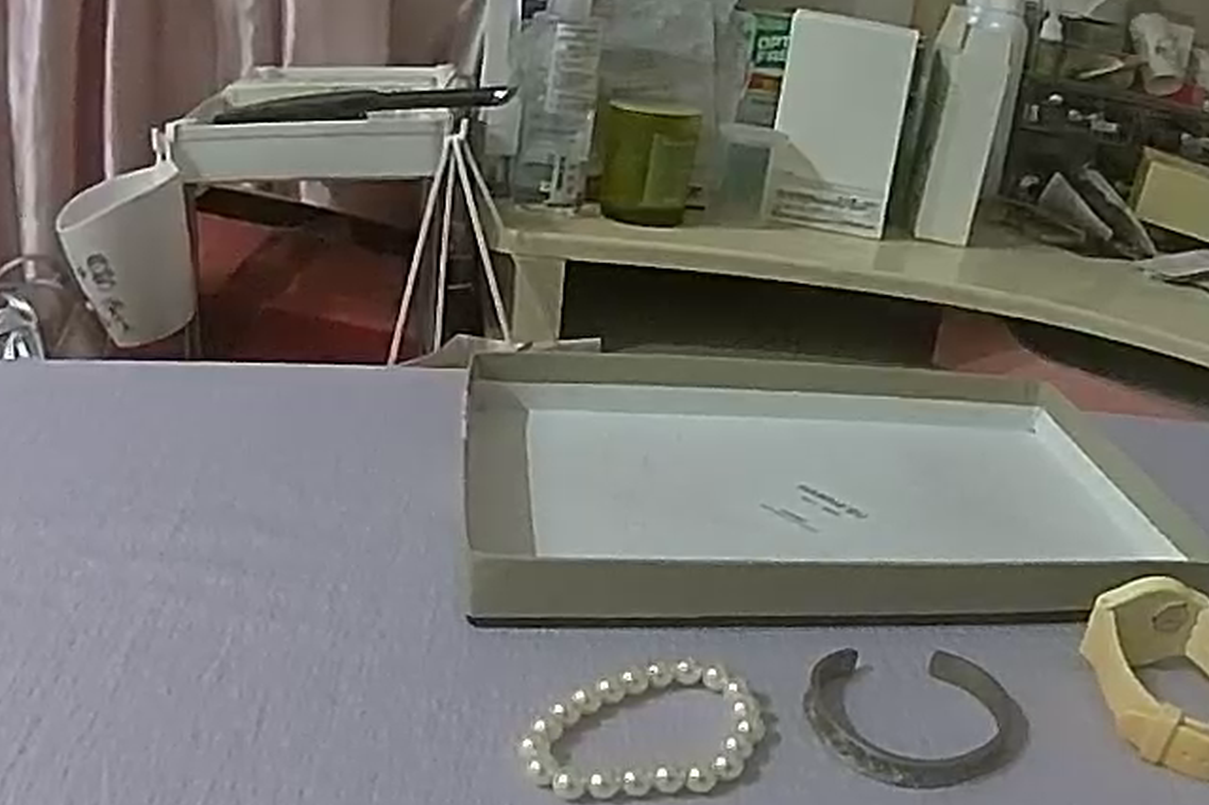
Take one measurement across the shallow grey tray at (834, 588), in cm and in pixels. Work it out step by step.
True size: about 30.5 cm
Opposite edges: (461, 485), (1158, 485)
Size in pixels = 1158 - 461 = 697 px
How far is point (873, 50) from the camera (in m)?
0.897
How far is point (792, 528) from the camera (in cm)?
46.9
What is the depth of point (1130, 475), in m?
0.514
